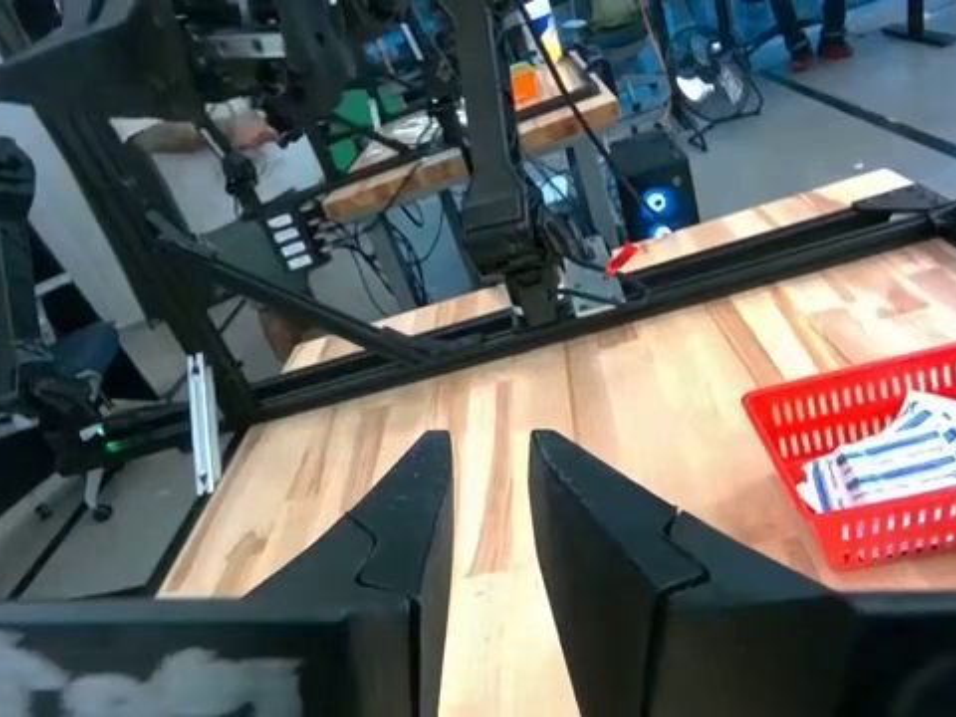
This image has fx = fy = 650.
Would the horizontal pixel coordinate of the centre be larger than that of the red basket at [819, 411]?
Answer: No
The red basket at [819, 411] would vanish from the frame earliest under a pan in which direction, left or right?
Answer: Left
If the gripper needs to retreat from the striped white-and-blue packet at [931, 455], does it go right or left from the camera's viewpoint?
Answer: Left
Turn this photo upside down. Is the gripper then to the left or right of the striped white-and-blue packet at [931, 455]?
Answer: Right
